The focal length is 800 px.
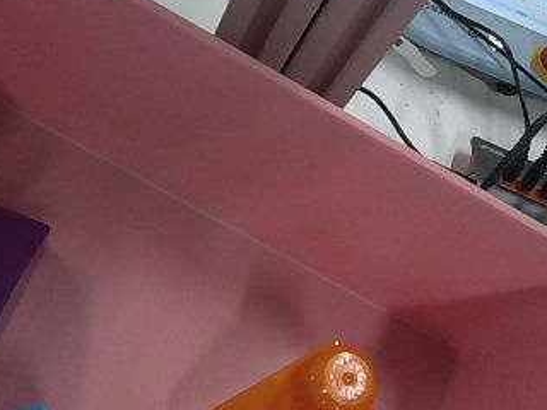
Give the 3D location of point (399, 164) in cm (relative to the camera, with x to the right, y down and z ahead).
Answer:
(4.6, -1.5, 28.6)

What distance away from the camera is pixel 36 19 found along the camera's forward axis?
0.299 m

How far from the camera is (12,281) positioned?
0.952ft

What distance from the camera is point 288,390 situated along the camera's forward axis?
298mm

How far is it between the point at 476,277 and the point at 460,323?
3.8 cm

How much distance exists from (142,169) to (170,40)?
85 mm

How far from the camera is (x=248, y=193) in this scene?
336mm

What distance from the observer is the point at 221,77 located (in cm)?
28.5

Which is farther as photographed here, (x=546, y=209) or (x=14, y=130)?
(x=546, y=209)

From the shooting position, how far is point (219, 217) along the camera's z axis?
0.359 m

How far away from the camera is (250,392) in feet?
0.983

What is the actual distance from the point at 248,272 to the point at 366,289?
5.4 cm

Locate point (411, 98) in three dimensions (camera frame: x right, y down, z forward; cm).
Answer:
(10.0, -7.8, 57.1)

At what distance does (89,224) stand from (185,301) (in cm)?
5.1

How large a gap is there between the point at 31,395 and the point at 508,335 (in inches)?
7.40

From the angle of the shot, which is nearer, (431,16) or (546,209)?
(546,209)

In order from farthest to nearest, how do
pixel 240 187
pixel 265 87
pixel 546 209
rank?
1. pixel 546 209
2. pixel 240 187
3. pixel 265 87

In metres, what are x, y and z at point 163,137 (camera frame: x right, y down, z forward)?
(-0.044, -0.028, 0.328)

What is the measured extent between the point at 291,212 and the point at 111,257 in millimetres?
75

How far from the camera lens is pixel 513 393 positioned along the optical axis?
0.310 meters

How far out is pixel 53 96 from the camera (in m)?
0.334

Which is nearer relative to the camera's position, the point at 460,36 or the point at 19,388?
the point at 19,388

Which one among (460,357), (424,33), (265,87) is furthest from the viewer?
(424,33)
